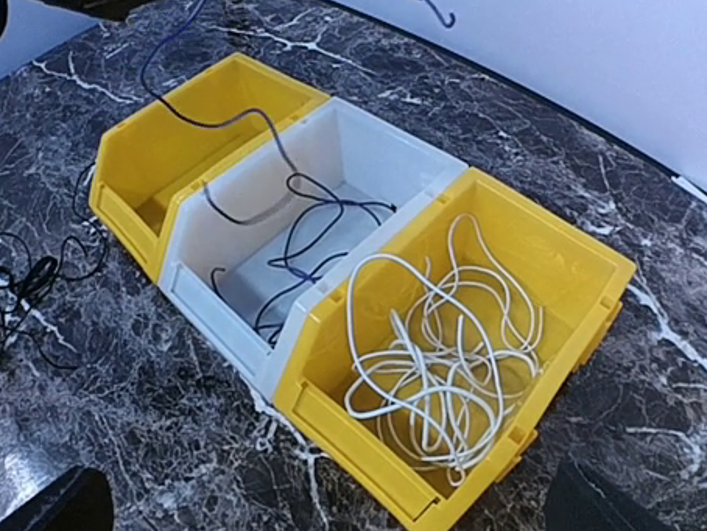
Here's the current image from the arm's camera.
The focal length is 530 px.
Q1. The yellow bin at pixel (570,274), the white bin at pixel (349,150): which is nearer to the fingertips?
A1. The yellow bin

